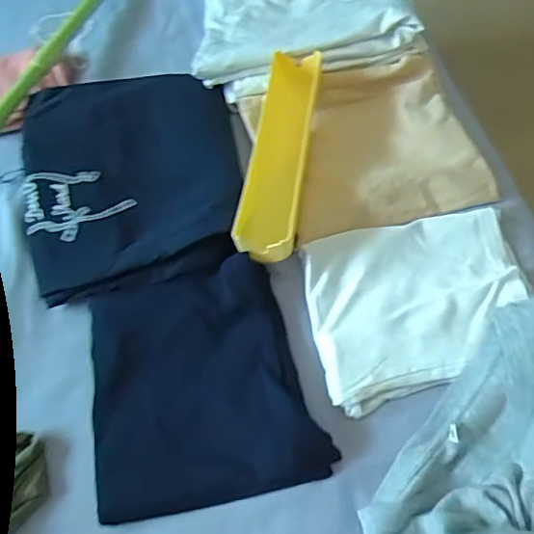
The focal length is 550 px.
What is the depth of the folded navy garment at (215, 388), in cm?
50.3
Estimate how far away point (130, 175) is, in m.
0.588
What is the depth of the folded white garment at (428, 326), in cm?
53.9
